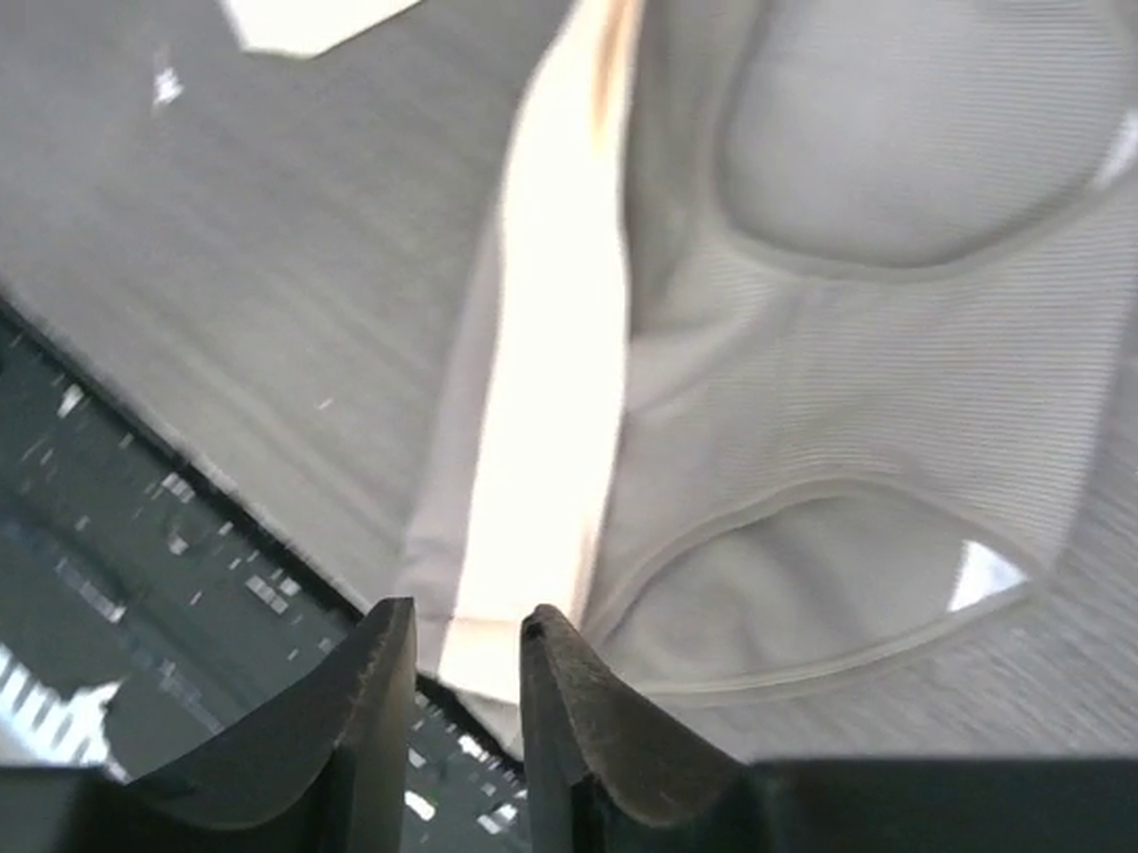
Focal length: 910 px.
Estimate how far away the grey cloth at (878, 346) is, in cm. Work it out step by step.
Physical size: about 13.2 cm
Opposite edges: (632, 324), (1117, 369)
Apparent size = sqrt((1117 - 632)^2 + (369 - 324)^2) = 487 px
Depth = focal length * physical size / apparent size = 910 * 13.2 / 487 = 24.7 cm
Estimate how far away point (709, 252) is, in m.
0.271
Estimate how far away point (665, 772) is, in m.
0.079
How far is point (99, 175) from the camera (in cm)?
33.2
